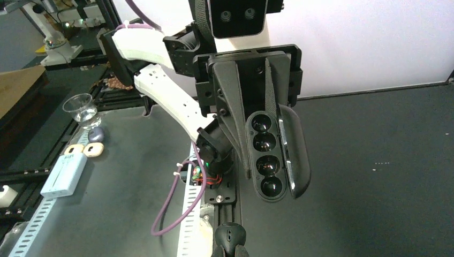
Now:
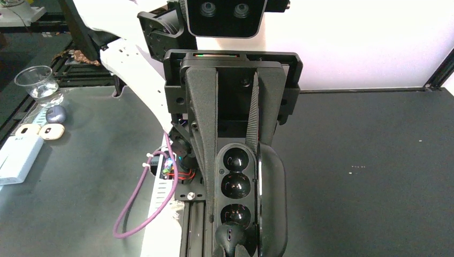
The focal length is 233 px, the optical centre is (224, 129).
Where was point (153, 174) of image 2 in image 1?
[183, 181]
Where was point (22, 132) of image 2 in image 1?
[69, 151]
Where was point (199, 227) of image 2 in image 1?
hidden
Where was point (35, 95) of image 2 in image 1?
[78, 119]
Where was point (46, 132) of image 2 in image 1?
[89, 150]
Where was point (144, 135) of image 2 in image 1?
[173, 148]
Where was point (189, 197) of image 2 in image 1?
[218, 200]
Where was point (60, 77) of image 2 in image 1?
[97, 103]
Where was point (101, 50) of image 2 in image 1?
[135, 76]
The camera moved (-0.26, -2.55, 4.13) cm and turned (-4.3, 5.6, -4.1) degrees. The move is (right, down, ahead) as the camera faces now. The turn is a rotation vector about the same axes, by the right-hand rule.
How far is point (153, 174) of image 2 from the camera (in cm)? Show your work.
Match in image 1: (183, 181)
Lens distortion: small
Corrected for the turn = (183, 181) rotated by (4.3, -5.6, 4.1) degrees = (157, 160)
Disparity in y = 160 - 174 = -14 px
Pixels from centre = 160 - 129 = 31 px
Depth = (focal length × move down - pixels from centre × move ahead) / disparity = (233 × (-2.55) - 31 × 4.13) / (-14) = (-594.15 - 128.03) / (-14) = -722.18 / (-14) = 51.6 cm
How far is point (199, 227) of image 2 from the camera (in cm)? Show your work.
Match in image 1: hidden, so can't triangulate
Estimated depth ≈ 44.7 cm
